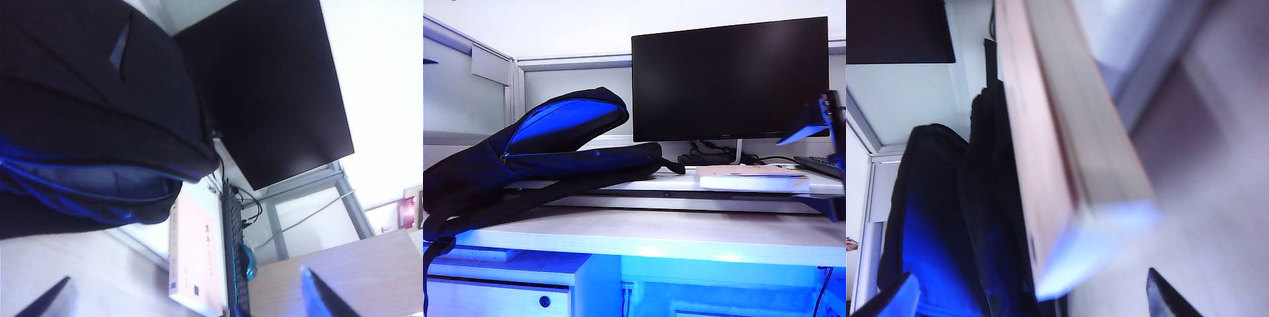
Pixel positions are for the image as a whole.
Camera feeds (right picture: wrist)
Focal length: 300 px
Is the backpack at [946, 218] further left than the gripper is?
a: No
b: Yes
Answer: b
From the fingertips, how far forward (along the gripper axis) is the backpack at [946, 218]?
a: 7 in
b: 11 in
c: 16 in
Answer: b
